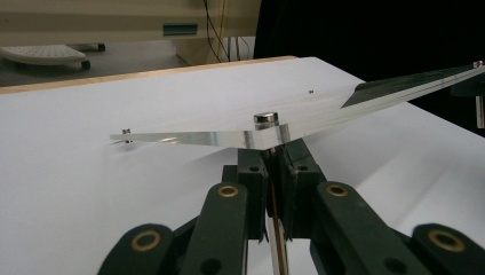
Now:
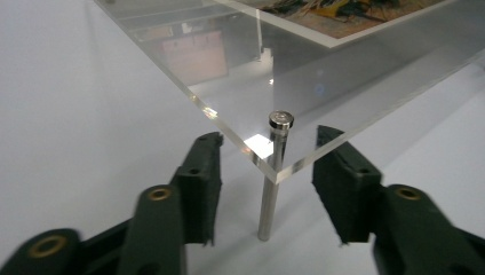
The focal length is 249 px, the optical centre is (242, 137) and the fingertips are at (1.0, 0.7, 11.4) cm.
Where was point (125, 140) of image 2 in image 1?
out of view
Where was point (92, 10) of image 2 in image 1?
[109, 157]
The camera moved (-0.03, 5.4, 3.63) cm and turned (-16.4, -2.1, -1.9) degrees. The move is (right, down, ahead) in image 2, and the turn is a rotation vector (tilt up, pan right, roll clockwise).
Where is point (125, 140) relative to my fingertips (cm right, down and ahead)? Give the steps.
Match in image 1: out of view, so can't triangulate
Estimated depth ~ 13.8 cm
Right of the camera = (x - centre x) * depth / focal length = (125 - 242) * 13.8 / 249 = -6.5 cm
Down from the camera = (y - centre y) * depth / focal length = (140 - 137) * 13.8 / 249 = 0.2 cm
From the fingertips = (right, down, depth) - fingertips = (-6.5, 0.2, 13.8) - (1.0, 0.7, 11.4) = (-7.5, -0.5, 2.4) cm
Between the fingers? no
